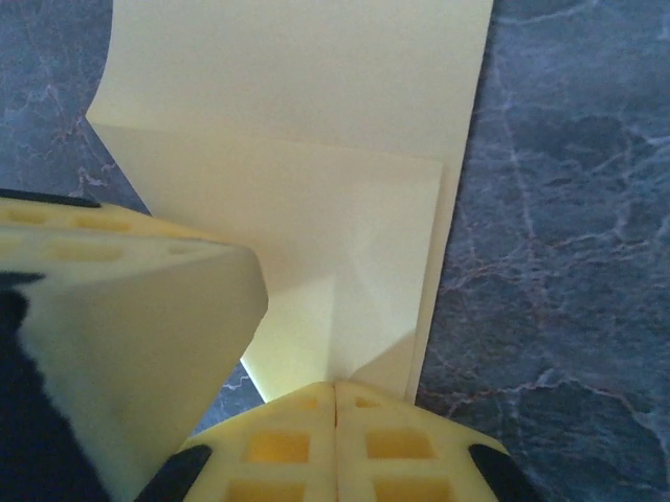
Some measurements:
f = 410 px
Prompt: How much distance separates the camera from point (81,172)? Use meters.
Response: 0.126 m

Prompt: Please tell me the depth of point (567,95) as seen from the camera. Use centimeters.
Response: 6.3 cm

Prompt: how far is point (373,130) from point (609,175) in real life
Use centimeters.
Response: 4.0 cm

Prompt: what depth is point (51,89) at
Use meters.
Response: 0.126 m

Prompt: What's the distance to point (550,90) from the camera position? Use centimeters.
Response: 6.4 cm

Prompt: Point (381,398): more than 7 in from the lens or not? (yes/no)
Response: No

